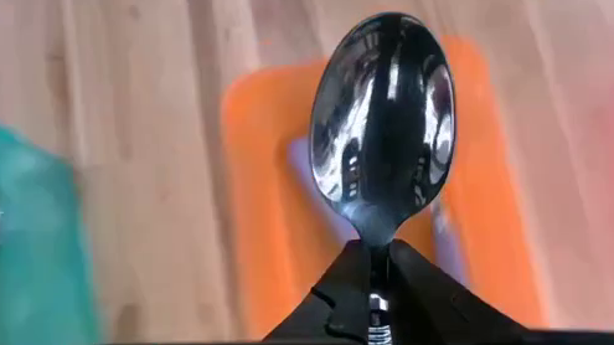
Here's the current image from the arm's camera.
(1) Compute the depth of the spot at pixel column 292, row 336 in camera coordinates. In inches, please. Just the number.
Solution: 2.2
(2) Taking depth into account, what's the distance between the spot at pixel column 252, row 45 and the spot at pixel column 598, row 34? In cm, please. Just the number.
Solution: 22.1
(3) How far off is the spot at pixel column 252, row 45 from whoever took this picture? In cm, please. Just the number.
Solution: 27.5
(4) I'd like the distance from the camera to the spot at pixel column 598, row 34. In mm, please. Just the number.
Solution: 241
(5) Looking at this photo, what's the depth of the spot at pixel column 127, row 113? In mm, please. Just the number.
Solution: 279
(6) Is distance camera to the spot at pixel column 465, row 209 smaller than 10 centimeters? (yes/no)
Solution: no
